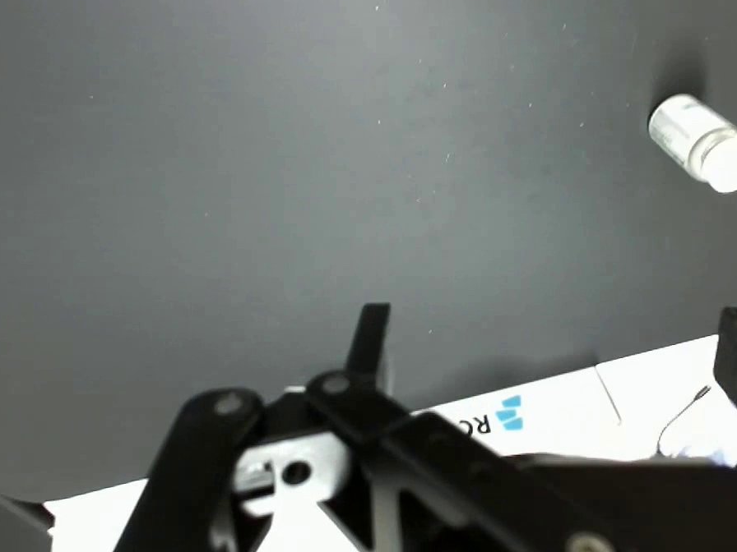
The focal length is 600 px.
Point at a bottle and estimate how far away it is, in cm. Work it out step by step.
Position in the image: (695, 135)
Edge pixels: (684, 168), (723, 119)
Size in the image = √((723 - 684)² + (168 - 119)²) = 63 px
True size ≈ 5.1 cm
Depth = focal length · true size / size in the image = 600 · 5.1 / 63 = 48.6 cm
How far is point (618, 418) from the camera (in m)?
0.715
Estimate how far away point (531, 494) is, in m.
0.078
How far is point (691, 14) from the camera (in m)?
0.528
